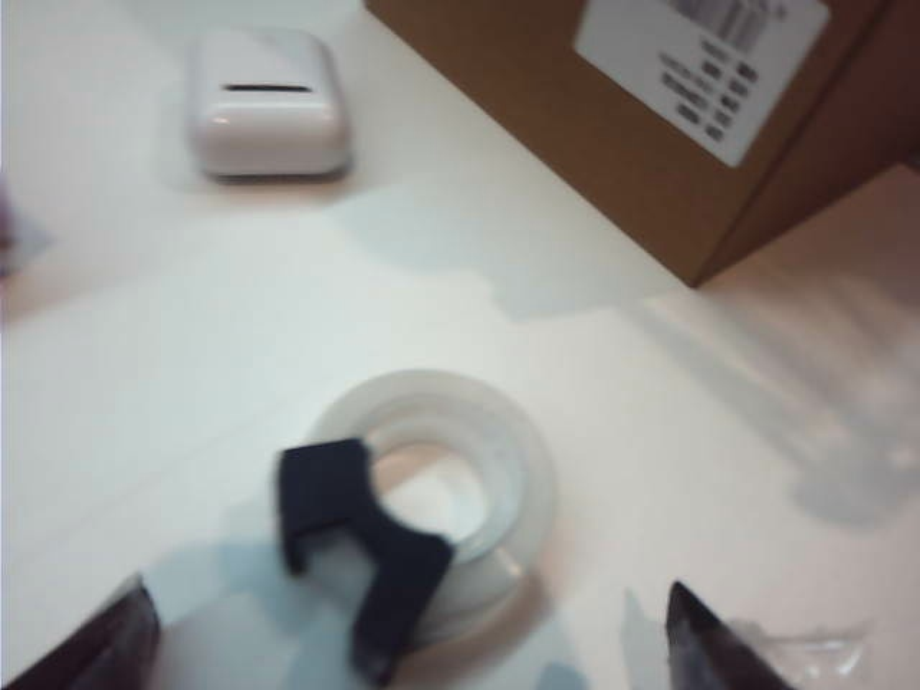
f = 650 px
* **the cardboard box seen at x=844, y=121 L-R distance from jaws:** Right: 3.9 inches
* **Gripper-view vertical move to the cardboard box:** Up
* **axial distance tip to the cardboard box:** 4.0 inches
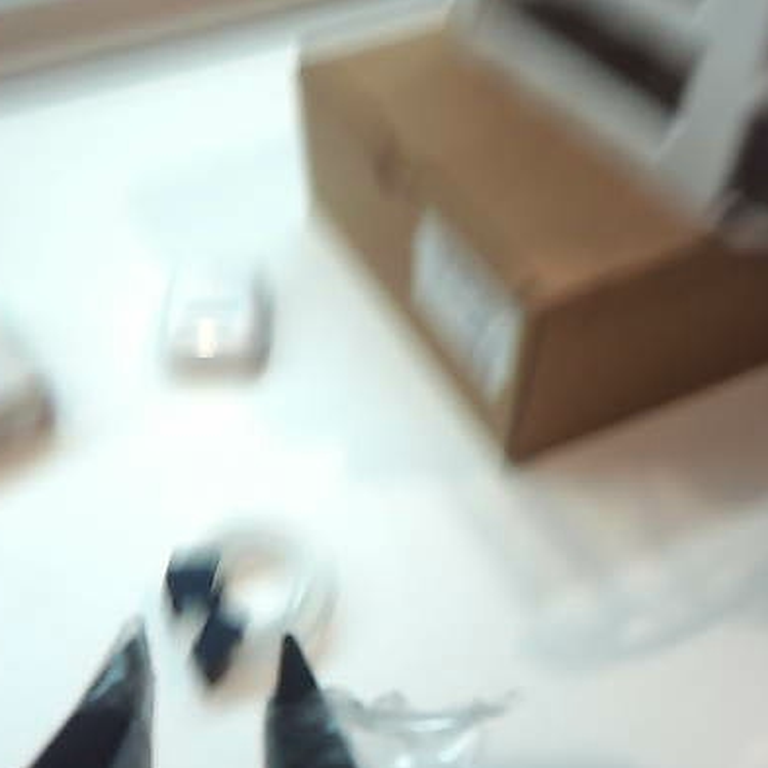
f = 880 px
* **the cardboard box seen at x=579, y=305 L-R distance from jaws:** Right: 3.6 inches
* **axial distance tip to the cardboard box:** 6.9 inches
